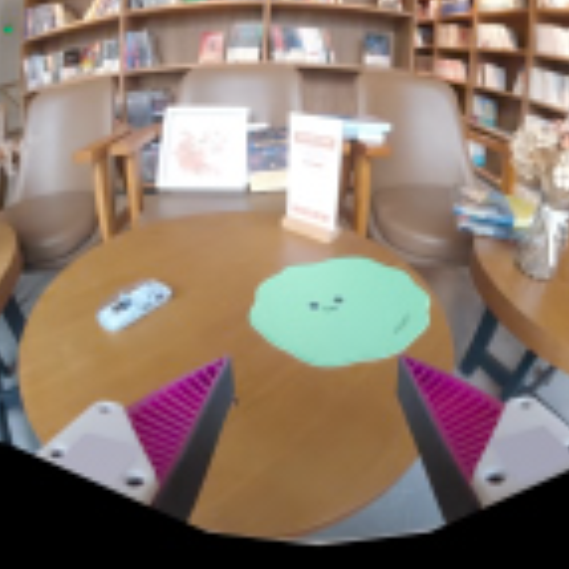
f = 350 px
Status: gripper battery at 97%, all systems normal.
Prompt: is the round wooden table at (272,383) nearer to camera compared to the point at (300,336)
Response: Yes.

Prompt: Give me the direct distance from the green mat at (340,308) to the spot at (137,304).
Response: 27.5 centimeters.

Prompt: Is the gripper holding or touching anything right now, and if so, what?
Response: Nothing, its jaws are empty

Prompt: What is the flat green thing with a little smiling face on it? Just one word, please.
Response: Mat

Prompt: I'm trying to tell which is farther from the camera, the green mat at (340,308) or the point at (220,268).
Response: The point at (220,268).

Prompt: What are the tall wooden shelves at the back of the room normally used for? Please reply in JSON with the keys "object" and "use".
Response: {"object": "bookshelf", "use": "storing and displaying books"}

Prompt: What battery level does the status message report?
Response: The battery level is reported as 97%.

